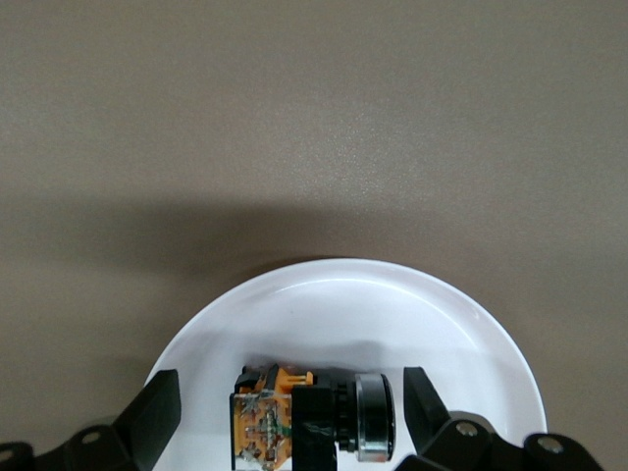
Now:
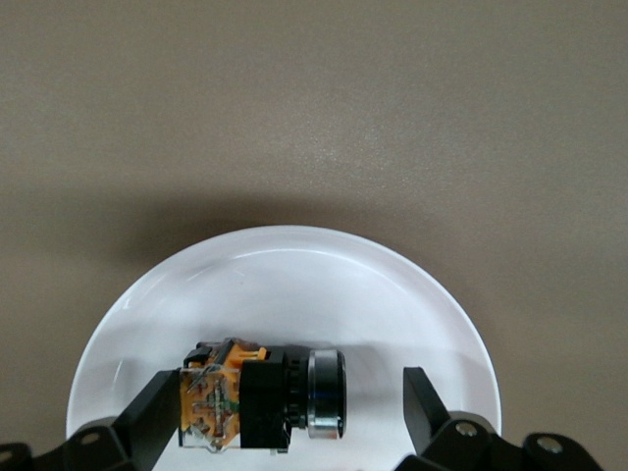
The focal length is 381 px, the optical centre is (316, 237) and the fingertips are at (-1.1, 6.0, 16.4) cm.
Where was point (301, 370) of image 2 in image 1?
[349, 395]
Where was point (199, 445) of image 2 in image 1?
[251, 469]
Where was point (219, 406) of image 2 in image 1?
[271, 431]
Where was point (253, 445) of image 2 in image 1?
[304, 469]
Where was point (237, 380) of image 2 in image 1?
[290, 405]
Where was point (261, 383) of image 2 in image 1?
[312, 408]
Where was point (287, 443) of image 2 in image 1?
[336, 466]
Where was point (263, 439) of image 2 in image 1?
[314, 462]
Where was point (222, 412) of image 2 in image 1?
[274, 437]
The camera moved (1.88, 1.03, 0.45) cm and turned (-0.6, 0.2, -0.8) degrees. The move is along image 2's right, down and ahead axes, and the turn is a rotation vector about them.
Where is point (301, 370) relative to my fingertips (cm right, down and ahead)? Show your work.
Match in image 1: (349, 395)
Lens distortion: small
Without the rotation = (349, 395) rotated by (0.6, -0.2, 0.8) degrees = (345, 391)
Disparity in x = 345 − 301 = 44 px
Pixels from centre = 345 − 316 = 29 px
Depth = (focal length × move right − pixels from centre × move ahead) ÷ disparity = (381 × 1.88 − 29 × 0.45) ÷ 44 = (716.28 − 13.05) ÷ 44 = 703.23 ÷ 44 = 16.0 cm
Right of the camera = (x − centre x) × depth ÷ focal length = (301 − 316) × 16.0 ÷ 381 = -0.6 cm
Down from the camera = (y − centre y) × depth ÷ focal length = (370 − 237) × 16.0 ÷ 381 = 5.6 cm
From the fingertips = (right, down, depth) − fingertips = (-0.6, 5.6, 16.0) − (-1.1, 6.0, 16.4) = (0.5, -0.4, -0.4) cm
Between the fingers? yes
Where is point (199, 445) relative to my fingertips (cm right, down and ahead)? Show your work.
Match in image 1: (251, 469)
Lens distortion: small
Without the rotation = (251, 469) rotated by (0.6, -0.2, 0.8) degrees = (247, 463)
Disparity in x = 247 − 199 = 48 px
Pixels from centre = 247 − 316 = -69 px
Depth = (focal length × move right − pixels from centre × move ahead) ÷ disparity = (381 × 1.88 − (-69) × 0.45) ÷ 48 = (716.28 − (-31.05)) ÷ 48 = 747.33 ÷ 48 = 15.6 cm
Right of the camera ≈ -4.8 cm
Down from the camera ≈ 8.7 cm
From the fingertips = (right, down, depth) − fingertips = (-4.8, 8.7, 15.6) − (-1.1, 6.0, 16.4) = (-3.7, 2.7, -0.8) cm
Between the fingers? no
